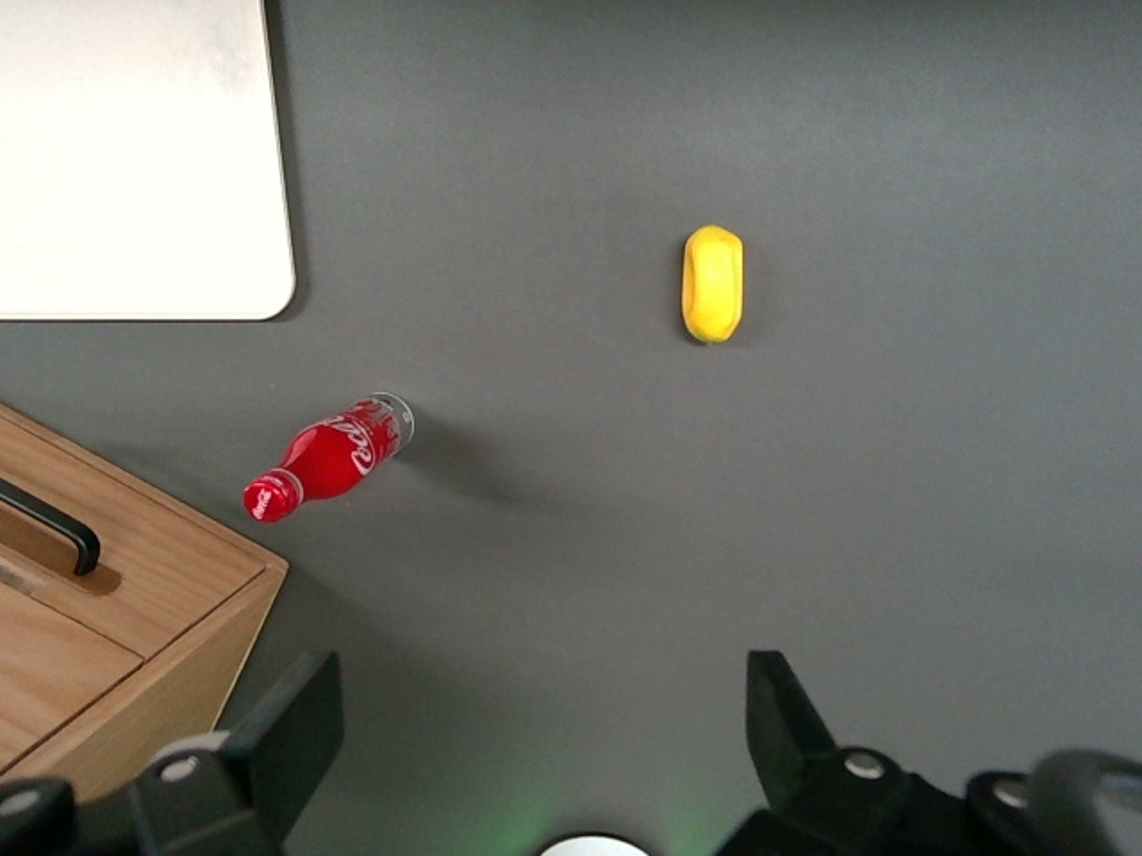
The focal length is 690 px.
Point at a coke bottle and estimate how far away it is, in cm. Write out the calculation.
Location: (339, 450)
Opposite edges: (312, 426), (344, 490)
Size in pixels = sqrt((344 - 312)^2 + (490 - 426)^2) = 72 px
Real size: about 5.0 cm
Depth = focal length * real size / size in pixels = 690 * 5.0 / 72 = 47.9 cm
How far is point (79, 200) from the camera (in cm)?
55.2
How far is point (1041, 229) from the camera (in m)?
0.493
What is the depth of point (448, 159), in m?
0.518
